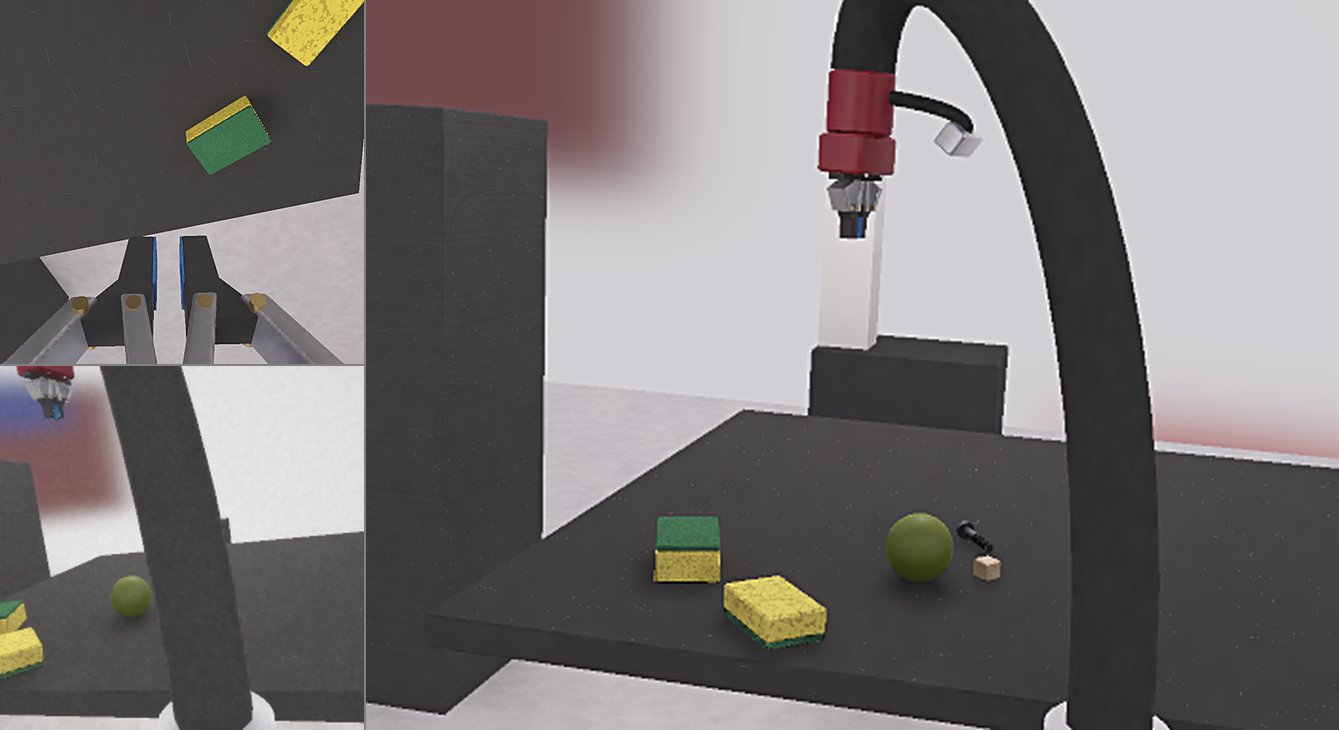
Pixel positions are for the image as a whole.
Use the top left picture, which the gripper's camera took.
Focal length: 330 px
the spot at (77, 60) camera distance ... 40.1 cm
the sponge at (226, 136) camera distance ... 43.0 cm
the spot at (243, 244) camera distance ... 176.3 cm
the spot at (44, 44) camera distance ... 38.8 cm
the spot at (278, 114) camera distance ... 45.6 cm
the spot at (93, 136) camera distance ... 46.2 cm
